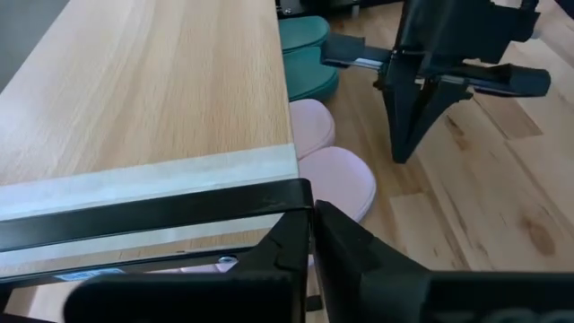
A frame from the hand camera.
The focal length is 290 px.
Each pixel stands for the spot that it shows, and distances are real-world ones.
The point at 301,271 and the point at 487,257 are 24.8 centimetres apart.
The point at 301,271 has a depth from the camera of 6.0 centimetres.
Checking the point at 395,191 against the point at 550,59, the farther from the camera turns out to be the point at 550,59.
The range from the camera to the point at 375,172 is 30.1 centimetres.
